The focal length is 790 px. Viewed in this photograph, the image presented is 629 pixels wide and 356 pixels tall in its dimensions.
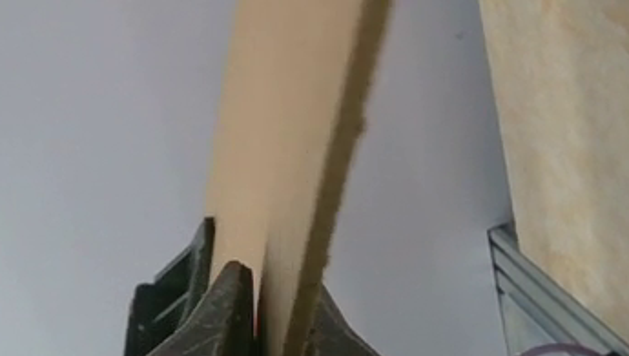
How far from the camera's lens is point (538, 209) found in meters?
0.694

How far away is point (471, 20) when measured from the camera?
0.743 meters

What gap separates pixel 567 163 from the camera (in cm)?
61.2

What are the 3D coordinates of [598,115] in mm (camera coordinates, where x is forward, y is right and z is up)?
(546, 195, 43)

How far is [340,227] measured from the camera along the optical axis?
78.4 cm

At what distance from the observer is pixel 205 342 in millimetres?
99

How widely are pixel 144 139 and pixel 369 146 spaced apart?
0.213 m

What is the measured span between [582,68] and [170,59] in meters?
0.340

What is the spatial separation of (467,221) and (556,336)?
0.147m

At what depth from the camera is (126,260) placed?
734 mm

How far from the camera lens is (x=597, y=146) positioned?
563 millimetres

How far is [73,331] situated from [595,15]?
533mm

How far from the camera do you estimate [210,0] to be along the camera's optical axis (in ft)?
2.211

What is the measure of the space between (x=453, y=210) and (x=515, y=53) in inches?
8.69

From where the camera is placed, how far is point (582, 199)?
0.610 m

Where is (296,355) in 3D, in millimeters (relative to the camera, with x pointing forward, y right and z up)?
(101, -2, -22)

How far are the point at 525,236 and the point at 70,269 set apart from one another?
422 millimetres

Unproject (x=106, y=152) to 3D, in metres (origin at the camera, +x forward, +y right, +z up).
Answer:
(0.694, -0.185, 0.023)
